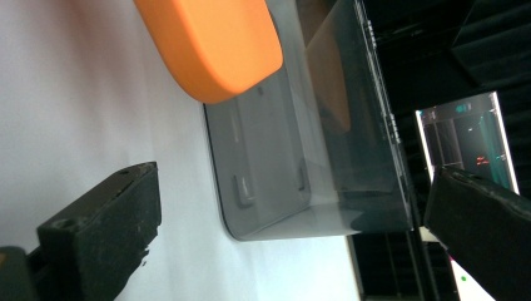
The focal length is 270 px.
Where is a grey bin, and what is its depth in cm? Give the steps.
Pixel: (308, 161)
Endpoints: (210, 134), (388, 107)
Size in pixels = √((388 - 210)² + (134 - 107)²) = 180 px
Physical size ≈ 9.8 cm
Depth = focal length · physical size / size in pixels = 270 · 9.8 / 180 = 14.7 cm
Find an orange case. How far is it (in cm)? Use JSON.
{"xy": [214, 36], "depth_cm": 7.0}
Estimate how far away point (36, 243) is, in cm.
8.3
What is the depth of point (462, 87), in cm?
132.1
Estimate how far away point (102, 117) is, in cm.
10.9
